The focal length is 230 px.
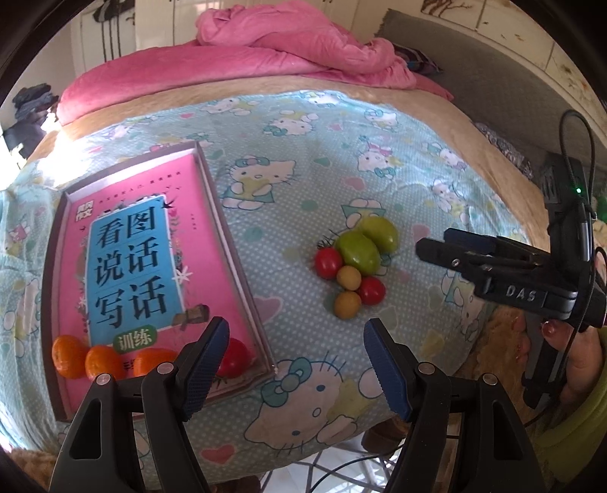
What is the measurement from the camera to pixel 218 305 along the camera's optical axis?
196 mm

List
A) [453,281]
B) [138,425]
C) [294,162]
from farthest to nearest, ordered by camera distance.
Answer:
[294,162], [453,281], [138,425]

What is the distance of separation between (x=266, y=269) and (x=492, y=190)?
21.22 inches

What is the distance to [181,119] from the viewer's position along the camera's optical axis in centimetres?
36.3

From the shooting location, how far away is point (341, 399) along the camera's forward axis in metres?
0.176

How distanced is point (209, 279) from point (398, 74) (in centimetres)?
109.5

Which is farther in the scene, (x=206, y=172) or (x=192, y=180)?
(x=192, y=180)

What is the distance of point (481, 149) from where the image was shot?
0.575 meters

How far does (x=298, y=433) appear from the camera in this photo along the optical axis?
0.160 m

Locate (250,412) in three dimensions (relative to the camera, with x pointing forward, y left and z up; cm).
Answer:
(16.0, 4.0, -12.5)

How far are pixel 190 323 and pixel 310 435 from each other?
5.72 inches

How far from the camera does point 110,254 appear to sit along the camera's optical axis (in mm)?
196

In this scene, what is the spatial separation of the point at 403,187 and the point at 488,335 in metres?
0.262

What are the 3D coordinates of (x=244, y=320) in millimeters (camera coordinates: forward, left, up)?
(193, 47, -52)

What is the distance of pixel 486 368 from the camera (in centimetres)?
20.9

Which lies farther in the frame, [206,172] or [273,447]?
[206,172]

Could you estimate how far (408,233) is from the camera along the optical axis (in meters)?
0.288

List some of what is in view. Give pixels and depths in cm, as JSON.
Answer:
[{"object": "tray", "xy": [215, 253], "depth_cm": 22.1}]
